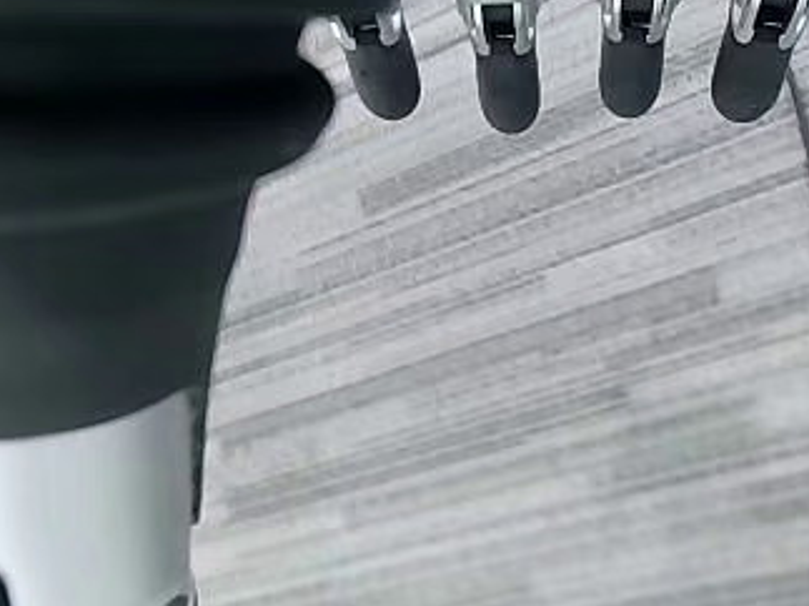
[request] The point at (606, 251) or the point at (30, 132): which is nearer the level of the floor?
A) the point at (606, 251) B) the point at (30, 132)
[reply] A) the point at (606, 251)
